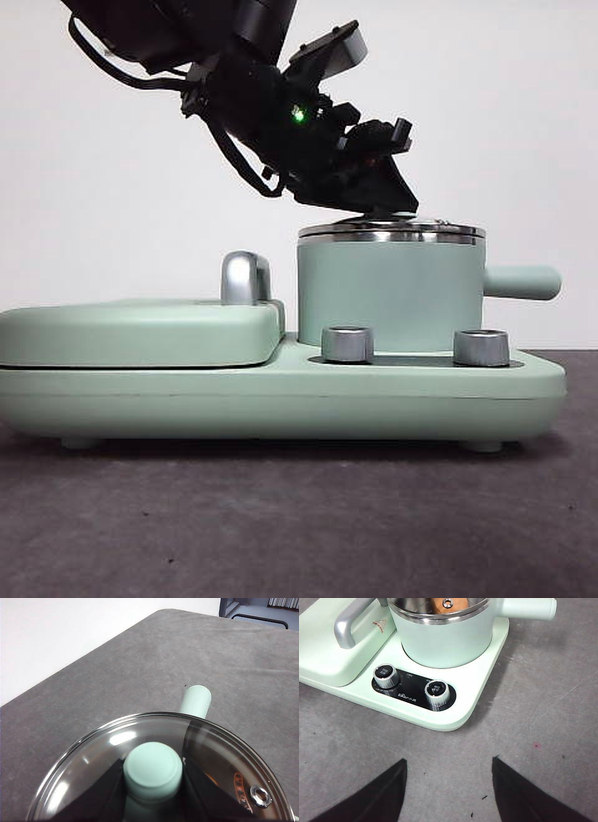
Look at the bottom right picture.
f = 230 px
Give the depth of the spot at [416, 812] relative to the camera. -> 30.5 centimetres
Give the depth of the spot at [400, 667] relative to the camera. -> 37.0 centimetres
Give the depth of the spot at [489, 809] relative to the camera. -> 29.9 centimetres
Give the depth of the spot at [437, 692] relative to the camera. -> 31.6 centimetres
Give the depth of the spot at [442, 663] relative to the camera. -> 35.0 centimetres
Give the depth of the spot at [400, 603] relative to the camera. -> 35.2 centimetres
Determine whether the spot at [308, 599] is located at a distance greater than 25 centimetres from the camera. -> yep
What's the spatial distance between the spot at [308, 599] and the spot at [416, 812]? -> 60.5 centimetres
